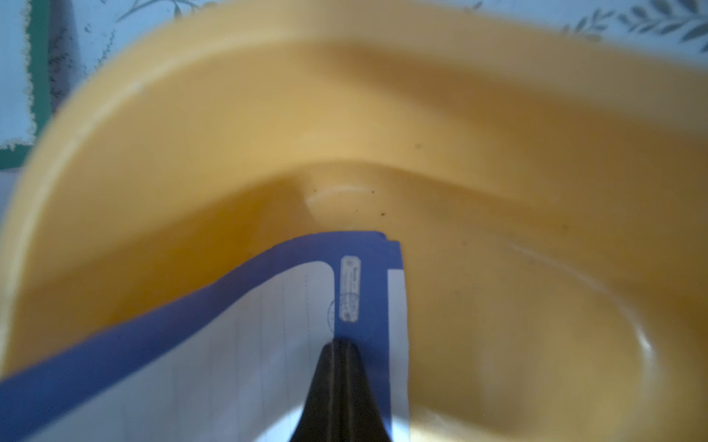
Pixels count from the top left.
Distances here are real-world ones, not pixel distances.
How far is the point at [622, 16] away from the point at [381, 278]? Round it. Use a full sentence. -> The direct distance between the point at [622, 16] and the point at [381, 278] works out to 10 cm.
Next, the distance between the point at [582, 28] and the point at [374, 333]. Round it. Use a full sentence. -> Going straight from the point at [582, 28] to the point at [374, 333] covers 11 cm.
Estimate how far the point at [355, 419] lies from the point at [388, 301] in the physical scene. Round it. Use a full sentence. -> The vector from the point at [388, 301] to the point at [355, 419] has a length of 3 cm.
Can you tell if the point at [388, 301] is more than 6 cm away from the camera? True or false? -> True.
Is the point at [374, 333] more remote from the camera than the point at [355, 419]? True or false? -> True.
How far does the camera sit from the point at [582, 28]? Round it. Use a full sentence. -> The camera sees the point at [582, 28] at a depth of 8 cm.
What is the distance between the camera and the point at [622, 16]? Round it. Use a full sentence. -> The point at [622, 16] lies at roughly 7 cm from the camera.
